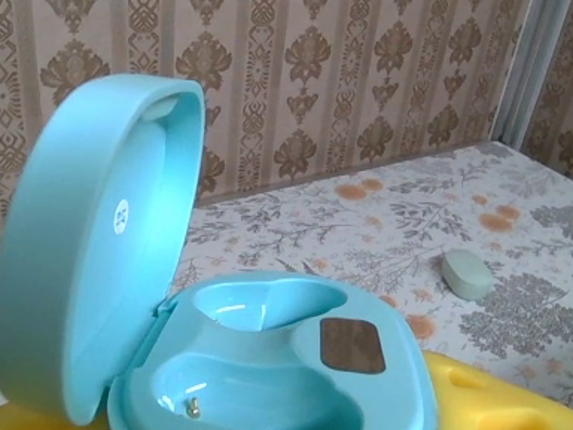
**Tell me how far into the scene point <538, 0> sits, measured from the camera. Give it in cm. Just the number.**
88

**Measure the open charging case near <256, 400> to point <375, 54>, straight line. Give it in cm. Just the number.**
75

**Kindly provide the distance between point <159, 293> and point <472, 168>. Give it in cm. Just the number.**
82

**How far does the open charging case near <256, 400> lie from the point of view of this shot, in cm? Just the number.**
7

